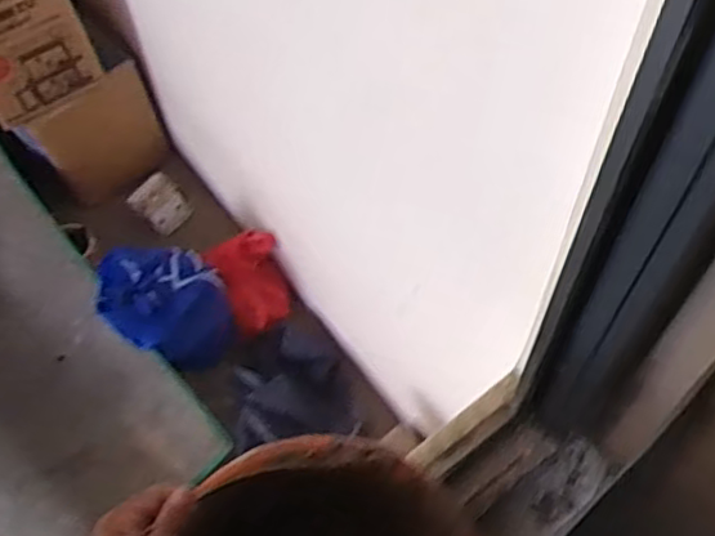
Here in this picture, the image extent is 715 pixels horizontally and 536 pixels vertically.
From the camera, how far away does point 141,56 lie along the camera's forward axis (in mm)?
1714

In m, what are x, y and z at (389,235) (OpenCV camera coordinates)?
(0.071, -0.072, 1.741)

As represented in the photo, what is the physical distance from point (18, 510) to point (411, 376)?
771 millimetres

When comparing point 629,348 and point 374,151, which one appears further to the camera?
point 374,151

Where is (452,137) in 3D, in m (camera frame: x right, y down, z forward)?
(0.215, -0.294, 1.788)

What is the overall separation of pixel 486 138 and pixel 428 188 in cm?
17.2

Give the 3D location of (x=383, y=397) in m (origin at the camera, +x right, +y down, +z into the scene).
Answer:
(0.051, 0.255, 1.561)

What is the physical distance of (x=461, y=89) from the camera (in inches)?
73.23

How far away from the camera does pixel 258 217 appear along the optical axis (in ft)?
5.625

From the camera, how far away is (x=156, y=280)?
4.848ft

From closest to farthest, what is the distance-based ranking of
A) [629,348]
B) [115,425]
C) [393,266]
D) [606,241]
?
[606,241] → [629,348] → [115,425] → [393,266]

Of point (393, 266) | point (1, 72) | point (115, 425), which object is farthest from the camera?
point (393, 266)

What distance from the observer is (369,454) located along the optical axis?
59.3 centimetres

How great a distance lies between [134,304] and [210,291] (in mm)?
164

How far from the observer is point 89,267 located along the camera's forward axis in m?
1.703

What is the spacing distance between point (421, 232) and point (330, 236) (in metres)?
0.201

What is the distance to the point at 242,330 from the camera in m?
1.569

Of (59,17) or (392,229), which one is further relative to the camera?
(392,229)

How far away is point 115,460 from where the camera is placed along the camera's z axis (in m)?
1.493

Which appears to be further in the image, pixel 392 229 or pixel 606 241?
pixel 392 229

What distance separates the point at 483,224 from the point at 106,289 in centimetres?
79.5

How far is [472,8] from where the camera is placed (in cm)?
179.4

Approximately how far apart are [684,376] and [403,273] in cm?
112.3
